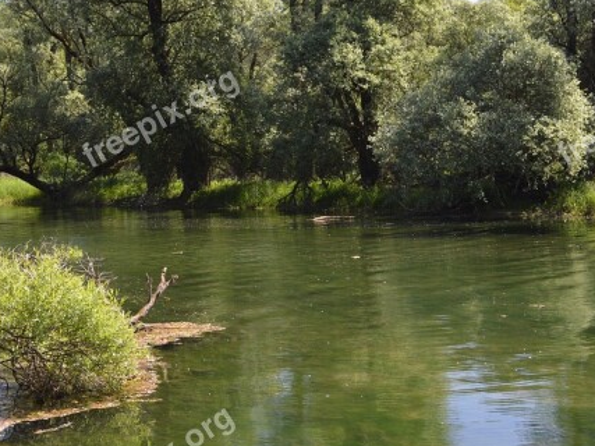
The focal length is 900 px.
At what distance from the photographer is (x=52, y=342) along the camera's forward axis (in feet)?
39.8

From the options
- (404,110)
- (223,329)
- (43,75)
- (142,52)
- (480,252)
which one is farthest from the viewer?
(43,75)

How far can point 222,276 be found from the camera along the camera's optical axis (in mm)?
23923

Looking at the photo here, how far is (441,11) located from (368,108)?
20.4 ft

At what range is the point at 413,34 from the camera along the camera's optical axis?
148 ft

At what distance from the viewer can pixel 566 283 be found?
2171 centimetres

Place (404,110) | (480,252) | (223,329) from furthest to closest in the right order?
(404,110) → (480,252) → (223,329)

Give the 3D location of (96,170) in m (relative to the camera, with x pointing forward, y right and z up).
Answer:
(55.64, -12.54, 3.25)

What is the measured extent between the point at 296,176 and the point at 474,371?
31045 mm

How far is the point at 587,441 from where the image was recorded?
10.8 m

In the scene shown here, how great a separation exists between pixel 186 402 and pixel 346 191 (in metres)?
32.2

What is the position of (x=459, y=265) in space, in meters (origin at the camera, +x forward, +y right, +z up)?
(25.02, 4.29, -1.12)

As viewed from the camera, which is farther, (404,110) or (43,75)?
(43,75)

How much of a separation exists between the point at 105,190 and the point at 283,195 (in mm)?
14009

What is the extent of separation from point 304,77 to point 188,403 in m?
30.7

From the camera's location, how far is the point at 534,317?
18.1 m

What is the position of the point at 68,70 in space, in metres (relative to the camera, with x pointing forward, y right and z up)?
(53.80, -13.94, 9.31)

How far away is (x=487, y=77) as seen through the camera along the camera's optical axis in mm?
37218

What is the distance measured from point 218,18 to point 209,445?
3865cm

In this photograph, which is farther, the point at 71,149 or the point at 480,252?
the point at 71,149

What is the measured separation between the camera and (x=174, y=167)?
50.0 m

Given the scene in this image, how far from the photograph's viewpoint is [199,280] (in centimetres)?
2322

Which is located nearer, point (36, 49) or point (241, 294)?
point (241, 294)
